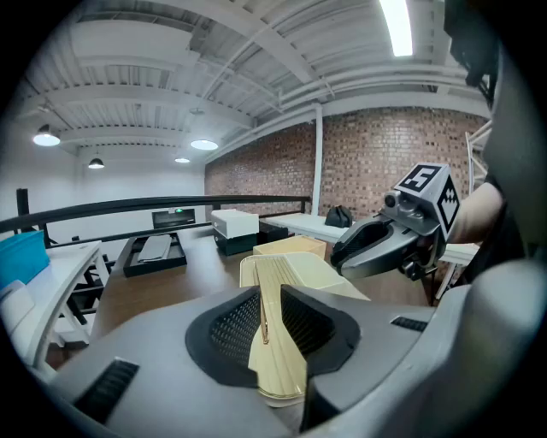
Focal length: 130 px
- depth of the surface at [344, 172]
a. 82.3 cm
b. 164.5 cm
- b
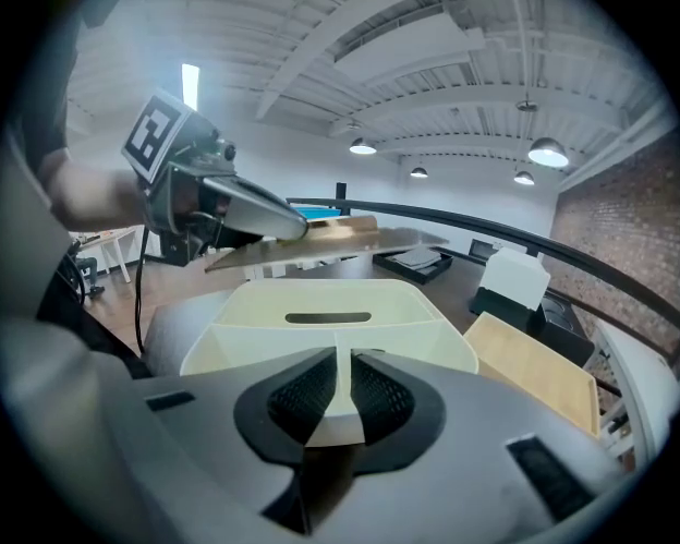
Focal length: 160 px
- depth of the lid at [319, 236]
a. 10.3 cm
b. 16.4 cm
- b
